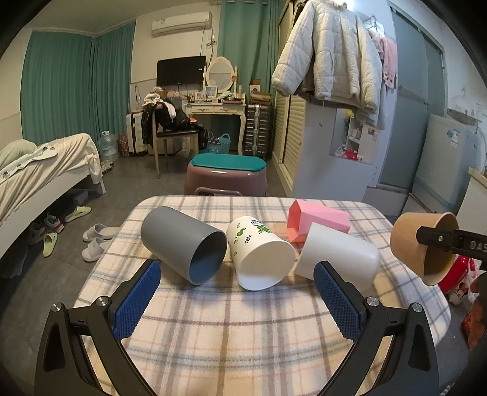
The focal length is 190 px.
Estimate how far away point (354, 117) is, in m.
1.050
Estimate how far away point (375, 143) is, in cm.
104.3
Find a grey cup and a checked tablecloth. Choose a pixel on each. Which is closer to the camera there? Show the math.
Grey cup: pixel (183, 241), depth ≈ 19.2 cm
Checked tablecloth: pixel (237, 329), depth ≈ 16.7 cm
Compare the depths: 16.7 < 19.2
Closer: checked tablecloth
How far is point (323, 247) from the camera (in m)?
0.191
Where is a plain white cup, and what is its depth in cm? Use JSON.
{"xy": [341, 256], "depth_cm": 18.1}
